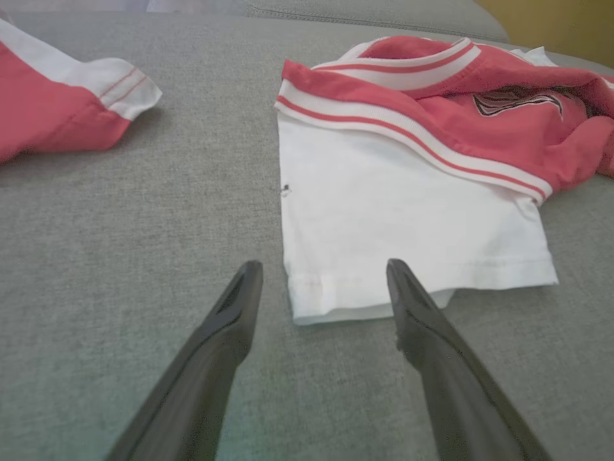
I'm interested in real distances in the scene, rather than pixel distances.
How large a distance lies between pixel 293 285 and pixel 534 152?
16.1 cm

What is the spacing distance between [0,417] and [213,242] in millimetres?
83

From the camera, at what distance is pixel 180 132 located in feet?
0.546

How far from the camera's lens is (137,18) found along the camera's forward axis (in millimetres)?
269

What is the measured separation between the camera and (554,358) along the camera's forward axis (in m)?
0.124

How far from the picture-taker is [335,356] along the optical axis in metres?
0.111

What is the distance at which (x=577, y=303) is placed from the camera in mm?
140

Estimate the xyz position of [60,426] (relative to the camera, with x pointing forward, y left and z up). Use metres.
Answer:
(0.089, 0.073, -0.058)

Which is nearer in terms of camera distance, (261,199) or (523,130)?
(261,199)

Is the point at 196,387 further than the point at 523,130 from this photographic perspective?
No

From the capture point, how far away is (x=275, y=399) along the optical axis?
10.1cm

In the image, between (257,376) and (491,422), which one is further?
(257,376)

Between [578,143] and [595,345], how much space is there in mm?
118

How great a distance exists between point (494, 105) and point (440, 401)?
223mm

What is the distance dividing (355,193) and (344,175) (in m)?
0.013

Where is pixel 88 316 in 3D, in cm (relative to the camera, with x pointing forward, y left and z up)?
(10.8, 7.5, -3.0)

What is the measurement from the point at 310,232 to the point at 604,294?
153 mm

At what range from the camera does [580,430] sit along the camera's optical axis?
0.359 ft

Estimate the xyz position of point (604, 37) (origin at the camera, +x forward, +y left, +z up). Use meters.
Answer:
(0.557, -0.571, 0.374)

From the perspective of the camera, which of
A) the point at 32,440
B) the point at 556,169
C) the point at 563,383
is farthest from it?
the point at 556,169

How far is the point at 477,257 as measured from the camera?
13.5 cm

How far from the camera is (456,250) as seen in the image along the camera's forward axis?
0.137 m

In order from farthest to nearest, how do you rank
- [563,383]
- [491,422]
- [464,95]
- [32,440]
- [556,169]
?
[464,95]
[556,169]
[563,383]
[32,440]
[491,422]
